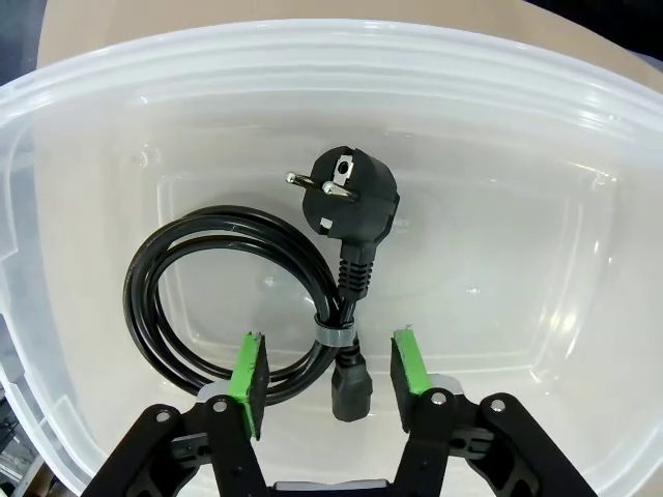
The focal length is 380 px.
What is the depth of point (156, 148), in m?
0.175
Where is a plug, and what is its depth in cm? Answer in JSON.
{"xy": [350, 197], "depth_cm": 14.1}
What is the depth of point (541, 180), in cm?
17.6
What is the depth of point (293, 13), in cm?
15.9
